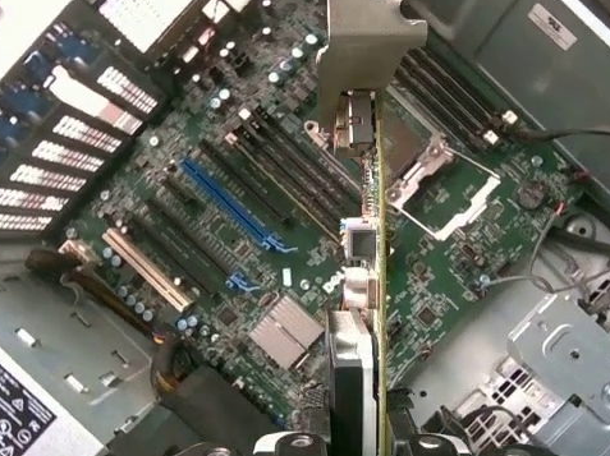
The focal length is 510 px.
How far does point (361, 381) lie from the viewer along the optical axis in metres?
0.126

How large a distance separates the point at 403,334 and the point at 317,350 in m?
0.069

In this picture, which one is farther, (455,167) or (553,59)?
(455,167)

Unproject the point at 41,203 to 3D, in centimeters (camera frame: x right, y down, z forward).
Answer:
(-18.9, -1.7, 37.0)

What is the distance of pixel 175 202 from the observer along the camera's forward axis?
40.7 centimetres

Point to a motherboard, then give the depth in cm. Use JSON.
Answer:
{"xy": [445, 265], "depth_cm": 39.1}

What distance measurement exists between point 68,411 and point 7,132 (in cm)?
16.3

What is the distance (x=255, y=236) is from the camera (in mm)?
394

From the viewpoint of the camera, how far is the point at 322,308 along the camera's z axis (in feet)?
1.299

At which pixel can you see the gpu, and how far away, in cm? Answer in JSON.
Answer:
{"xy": [354, 365], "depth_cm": 12.7}

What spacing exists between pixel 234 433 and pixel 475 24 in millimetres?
319

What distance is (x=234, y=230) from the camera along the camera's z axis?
403 mm

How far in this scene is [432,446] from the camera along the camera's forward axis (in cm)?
10.4

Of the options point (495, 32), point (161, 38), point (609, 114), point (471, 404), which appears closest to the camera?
point (609, 114)

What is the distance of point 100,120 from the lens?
0.352 m

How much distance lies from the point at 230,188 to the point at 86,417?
0.198 meters

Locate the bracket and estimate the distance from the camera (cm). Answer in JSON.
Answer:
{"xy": [368, 40], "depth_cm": 12.3}

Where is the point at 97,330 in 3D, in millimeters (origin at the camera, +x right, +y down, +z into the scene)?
(-146, 72, 357)

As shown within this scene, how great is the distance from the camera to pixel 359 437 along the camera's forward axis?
12.4 cm

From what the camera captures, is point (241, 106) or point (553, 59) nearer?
point (553, 59)
